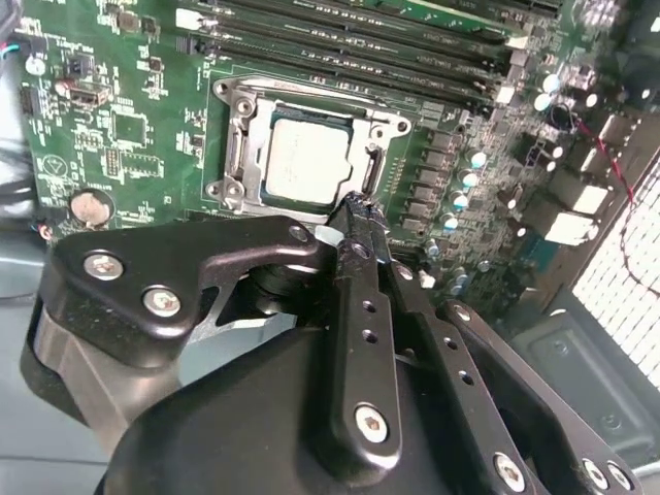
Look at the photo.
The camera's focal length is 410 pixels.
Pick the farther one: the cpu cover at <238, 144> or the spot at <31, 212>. the spot at <31, 212>
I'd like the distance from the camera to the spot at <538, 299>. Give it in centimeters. 25.4 cm
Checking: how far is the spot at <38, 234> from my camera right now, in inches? 10.1 in
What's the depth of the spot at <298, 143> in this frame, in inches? 8.3 in
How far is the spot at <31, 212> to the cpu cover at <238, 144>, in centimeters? 14.5 cm
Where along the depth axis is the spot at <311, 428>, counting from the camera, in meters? 0.065 m
